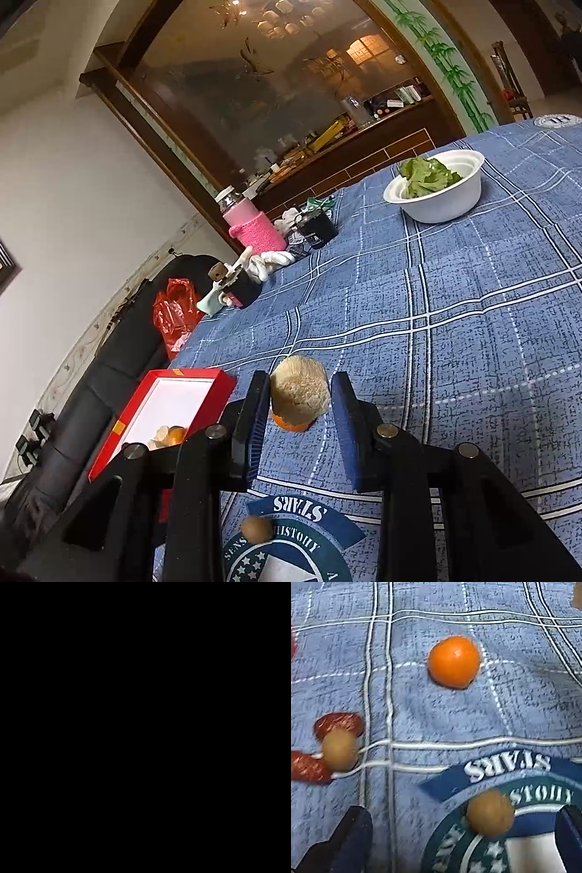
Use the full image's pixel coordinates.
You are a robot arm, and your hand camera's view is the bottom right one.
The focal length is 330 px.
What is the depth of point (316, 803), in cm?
15.6
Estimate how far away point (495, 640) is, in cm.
26.8
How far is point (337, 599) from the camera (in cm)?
30.3
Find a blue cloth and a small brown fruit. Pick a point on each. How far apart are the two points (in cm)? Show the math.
Blue cloth: pixel (533, 705), depth ≈ 21.5 cm
Small brown fruit: pixel (490, 811), depth ≈ 14.6 cm
Offset in the image plane ≈ 6.2 cm
Depth offset = 21.5 − 14.6 = 6.9 cm
Total distance = √(offset in the image plane² + depth offset²) = √(6.2² + 6.9²) = 9.3 cm
